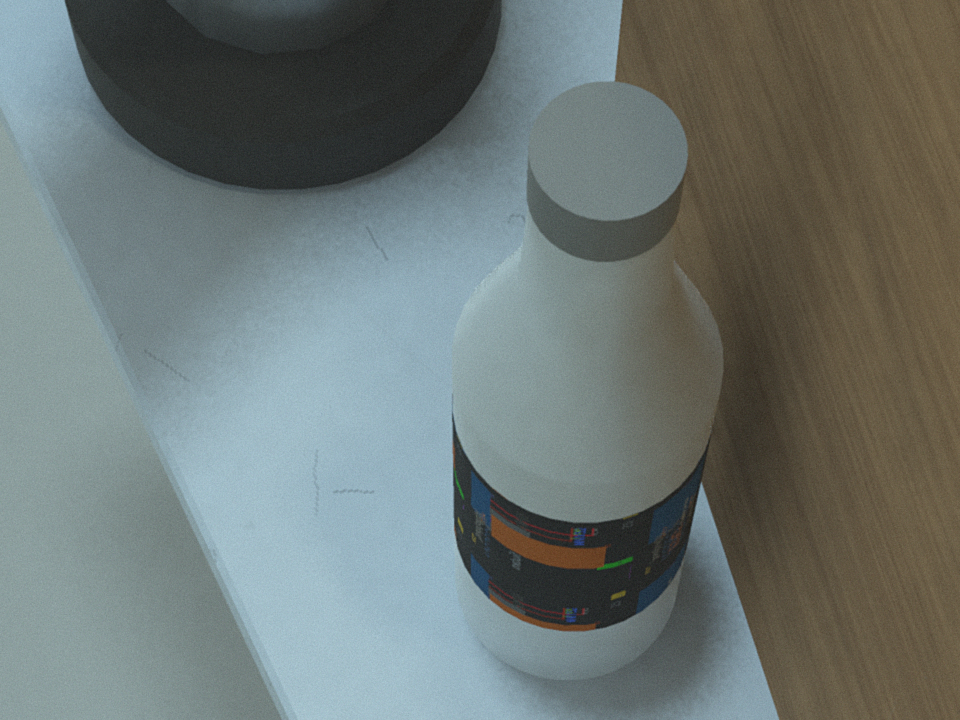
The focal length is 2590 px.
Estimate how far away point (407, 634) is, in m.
0.69
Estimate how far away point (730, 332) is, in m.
0.62
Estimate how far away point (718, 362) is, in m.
0.57
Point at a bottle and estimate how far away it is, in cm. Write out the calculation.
Position in the image: (584, 397)
Edges: (452, 380), (721, 380)
Span in the image = 721 - 452 = 269 px
Physical span ~ 5.9 cm
Distance = focal length * physical span / span in the image = 2590 * 5.9 / 269 = 56.8 cm
